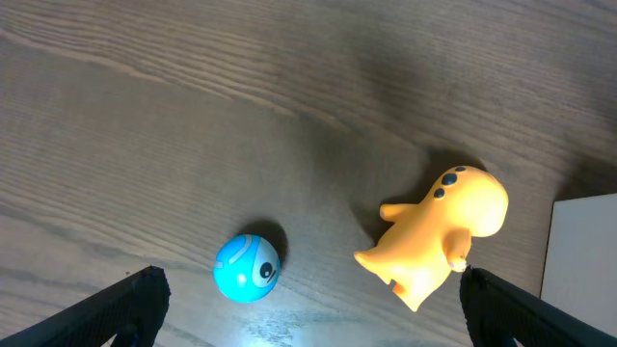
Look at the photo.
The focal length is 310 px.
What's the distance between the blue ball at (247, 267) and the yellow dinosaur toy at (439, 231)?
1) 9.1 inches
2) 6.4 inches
2

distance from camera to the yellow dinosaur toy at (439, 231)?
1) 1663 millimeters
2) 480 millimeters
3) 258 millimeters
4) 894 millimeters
3

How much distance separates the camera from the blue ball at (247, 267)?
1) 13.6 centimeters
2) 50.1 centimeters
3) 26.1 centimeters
3

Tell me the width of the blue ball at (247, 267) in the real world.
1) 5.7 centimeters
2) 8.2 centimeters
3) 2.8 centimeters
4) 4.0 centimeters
1

